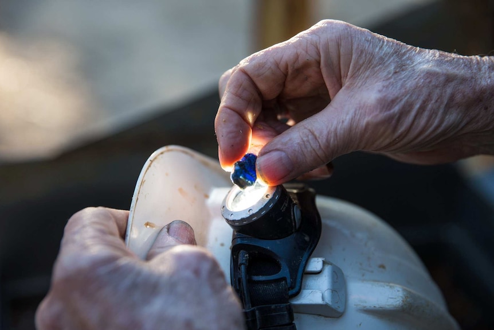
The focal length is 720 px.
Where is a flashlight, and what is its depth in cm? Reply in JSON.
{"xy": [261, 212], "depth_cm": 40.0}
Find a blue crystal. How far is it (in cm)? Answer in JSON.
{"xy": [244, 171], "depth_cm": 42.2}
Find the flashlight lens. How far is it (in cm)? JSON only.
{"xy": [245, 197], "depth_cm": 42.6}
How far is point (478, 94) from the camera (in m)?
0.439
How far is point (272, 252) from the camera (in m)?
0.406
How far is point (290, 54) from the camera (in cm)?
45.7
